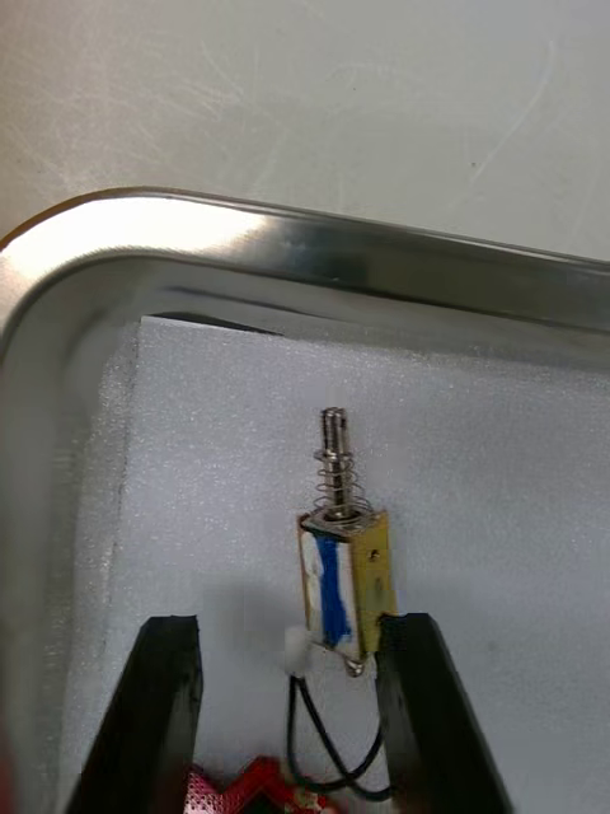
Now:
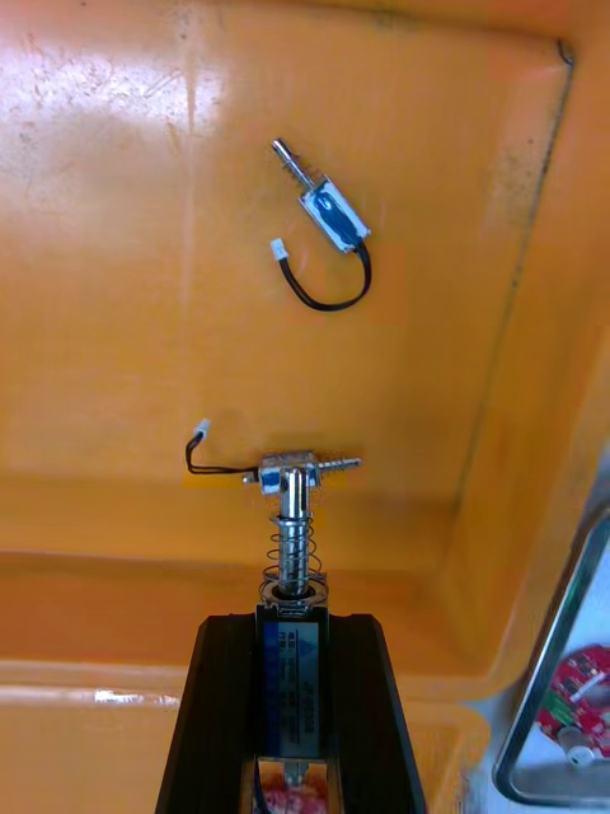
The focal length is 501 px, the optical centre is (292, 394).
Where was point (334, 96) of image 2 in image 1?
out of view
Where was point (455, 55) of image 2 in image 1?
out of view
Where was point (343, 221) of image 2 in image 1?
out of view
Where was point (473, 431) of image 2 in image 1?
out of view
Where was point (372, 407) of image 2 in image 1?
out of view
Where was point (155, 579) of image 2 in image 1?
out of view
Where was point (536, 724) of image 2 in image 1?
out of view
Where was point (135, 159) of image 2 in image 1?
out of view
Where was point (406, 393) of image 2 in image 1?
out of view
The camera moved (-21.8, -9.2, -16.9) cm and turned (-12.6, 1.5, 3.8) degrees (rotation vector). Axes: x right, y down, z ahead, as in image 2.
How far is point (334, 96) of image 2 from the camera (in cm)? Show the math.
Match in image 1: out of view, so can't triangulate
Estimated depth ≈ 20.1 cm
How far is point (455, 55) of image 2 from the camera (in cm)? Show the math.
Match in image 1: out of view, so can't triangulate
Estimated depth ≈ 19.7 cm
